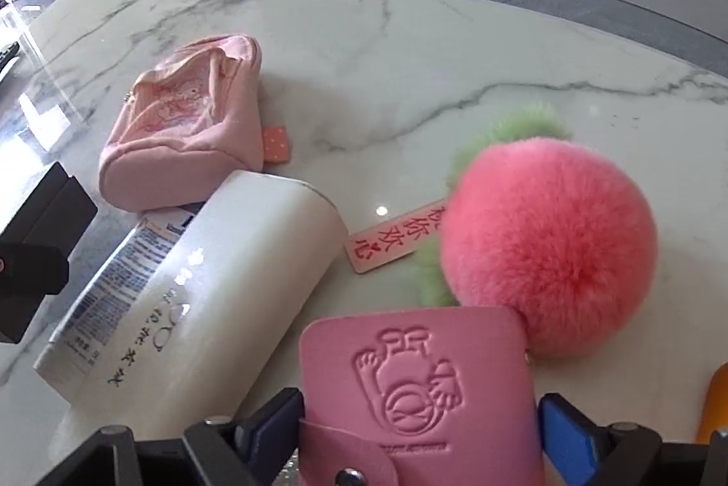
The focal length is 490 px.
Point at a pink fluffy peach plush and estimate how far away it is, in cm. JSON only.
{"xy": [547, 231], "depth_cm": 14.7}
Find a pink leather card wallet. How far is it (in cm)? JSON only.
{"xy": [418, 423], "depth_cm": 12.0}
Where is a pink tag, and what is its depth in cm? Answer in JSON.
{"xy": [397, 237], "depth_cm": 21.8}
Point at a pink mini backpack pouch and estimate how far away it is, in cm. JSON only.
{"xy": [186, 126], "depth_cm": 21.1}
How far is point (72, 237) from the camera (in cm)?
16.8
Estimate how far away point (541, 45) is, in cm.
28.7
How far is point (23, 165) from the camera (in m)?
0.259
